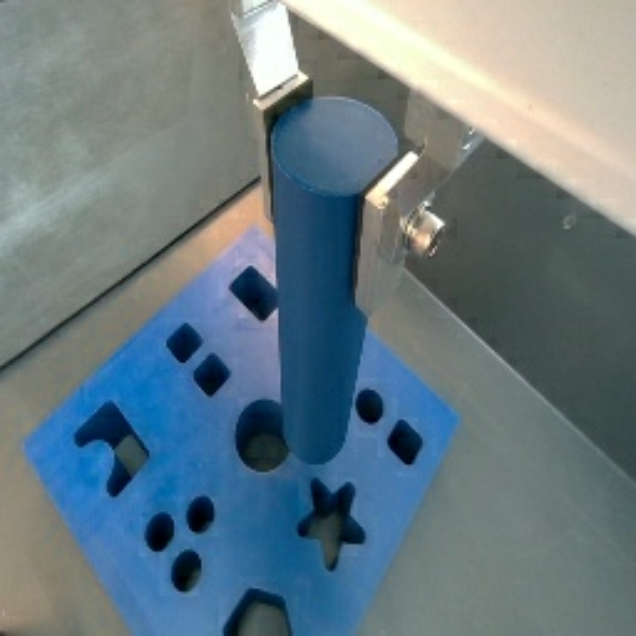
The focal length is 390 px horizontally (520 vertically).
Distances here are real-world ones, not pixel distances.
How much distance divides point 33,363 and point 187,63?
28.1 centimetres

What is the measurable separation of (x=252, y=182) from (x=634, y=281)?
38.5 cm

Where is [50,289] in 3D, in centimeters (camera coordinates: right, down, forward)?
(-24.2, -2.0, 35.8)

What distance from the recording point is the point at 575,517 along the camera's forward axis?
326 mm

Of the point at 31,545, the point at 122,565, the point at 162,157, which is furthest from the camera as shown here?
the point at 162,157

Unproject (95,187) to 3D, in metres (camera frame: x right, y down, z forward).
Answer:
(-0.212, -0.096, 0.378)

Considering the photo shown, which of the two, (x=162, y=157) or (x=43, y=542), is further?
(x=162, y=157)

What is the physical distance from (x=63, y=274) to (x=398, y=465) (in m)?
0.329

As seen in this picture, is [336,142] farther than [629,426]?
No

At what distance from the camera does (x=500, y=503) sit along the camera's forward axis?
0.327m

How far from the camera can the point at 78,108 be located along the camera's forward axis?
1.211ft

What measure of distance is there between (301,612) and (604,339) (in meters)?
0.298

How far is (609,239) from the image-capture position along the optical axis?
12.02 inches

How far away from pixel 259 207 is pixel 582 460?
1.252 ft

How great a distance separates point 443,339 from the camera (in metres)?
0.398

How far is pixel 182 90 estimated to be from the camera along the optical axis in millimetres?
425

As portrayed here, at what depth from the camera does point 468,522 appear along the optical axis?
318 mm

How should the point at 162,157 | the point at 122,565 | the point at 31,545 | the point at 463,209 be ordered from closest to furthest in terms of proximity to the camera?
the point at 122,565, the point at 31,545, the point at 463,209, the point at 162,157

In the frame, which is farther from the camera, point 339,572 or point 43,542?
point 43,542

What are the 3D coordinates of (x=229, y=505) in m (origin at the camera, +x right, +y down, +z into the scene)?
(-0.055, 0.095, 0.261)

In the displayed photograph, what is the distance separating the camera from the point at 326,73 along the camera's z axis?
42.9cm

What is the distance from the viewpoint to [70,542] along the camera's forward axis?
28.8cm

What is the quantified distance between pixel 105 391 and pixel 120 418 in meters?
0.020
